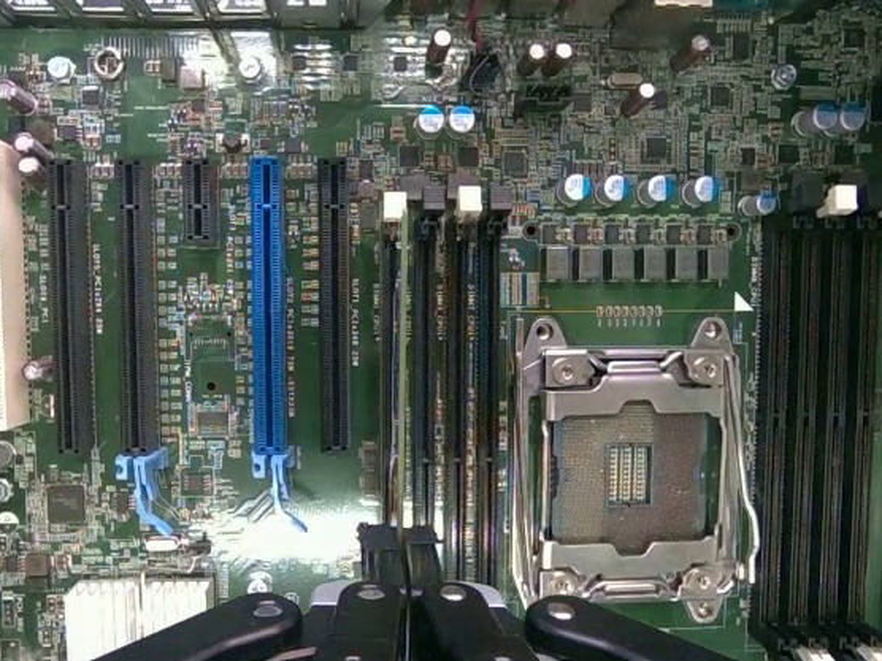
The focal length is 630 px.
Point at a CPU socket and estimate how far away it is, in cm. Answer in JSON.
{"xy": [630, 473], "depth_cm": 20.3}
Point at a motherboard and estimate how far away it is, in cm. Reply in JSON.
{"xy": [276, 294], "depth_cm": 19.4}
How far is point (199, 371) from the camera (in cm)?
19.9
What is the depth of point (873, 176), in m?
0.204
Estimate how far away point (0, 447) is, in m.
0.194
